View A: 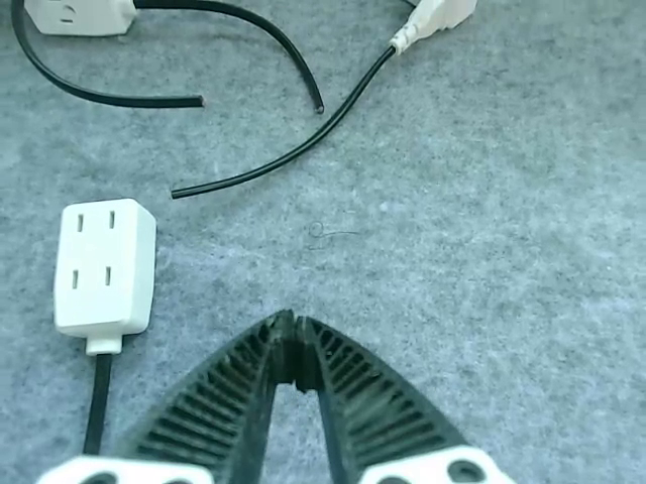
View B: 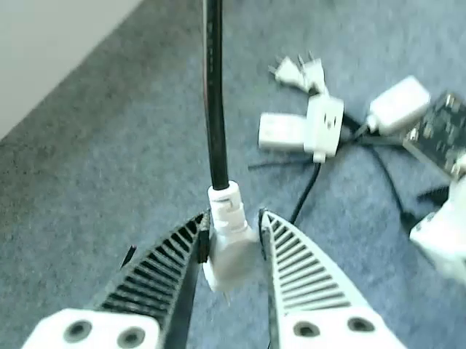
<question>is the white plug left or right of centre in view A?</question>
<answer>Left</answer>
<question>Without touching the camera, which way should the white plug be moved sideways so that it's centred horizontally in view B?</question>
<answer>Left</answer>
